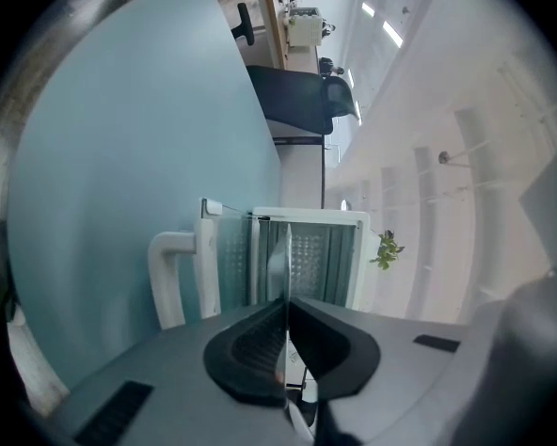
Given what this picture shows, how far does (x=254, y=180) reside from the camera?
1.155 feet

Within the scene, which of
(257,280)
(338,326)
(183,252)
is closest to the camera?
(338,326)

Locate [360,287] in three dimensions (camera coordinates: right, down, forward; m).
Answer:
(0.174, 0.137, 0.259)

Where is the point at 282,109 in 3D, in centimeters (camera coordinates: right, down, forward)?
(1.4, -46.8, 49.6)

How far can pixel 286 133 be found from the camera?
75.4cm

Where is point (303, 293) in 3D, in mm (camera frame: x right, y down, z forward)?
(95, 270, 505)

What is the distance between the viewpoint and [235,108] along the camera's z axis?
0.713 feet

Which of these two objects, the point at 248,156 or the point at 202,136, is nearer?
the point at 202,136

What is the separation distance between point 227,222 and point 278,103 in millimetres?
577

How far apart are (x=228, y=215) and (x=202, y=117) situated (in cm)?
14.6

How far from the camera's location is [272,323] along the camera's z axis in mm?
82

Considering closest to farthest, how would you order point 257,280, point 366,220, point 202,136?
point 202,136 → point 366,220 → point 257,280

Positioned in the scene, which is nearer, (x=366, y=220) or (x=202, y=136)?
(x=202, y=136)

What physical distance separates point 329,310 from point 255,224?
0.244 m

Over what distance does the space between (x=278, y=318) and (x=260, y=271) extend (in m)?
0.235

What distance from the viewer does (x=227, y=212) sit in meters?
0.224

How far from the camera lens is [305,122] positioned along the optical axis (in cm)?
50.5

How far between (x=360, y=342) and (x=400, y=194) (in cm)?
431.6

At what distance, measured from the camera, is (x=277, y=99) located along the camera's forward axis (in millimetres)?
501

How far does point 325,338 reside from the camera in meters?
0.061

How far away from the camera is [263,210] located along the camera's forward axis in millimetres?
293

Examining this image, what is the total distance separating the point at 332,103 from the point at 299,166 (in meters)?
0.357

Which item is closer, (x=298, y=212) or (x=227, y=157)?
(x=227, y=157)
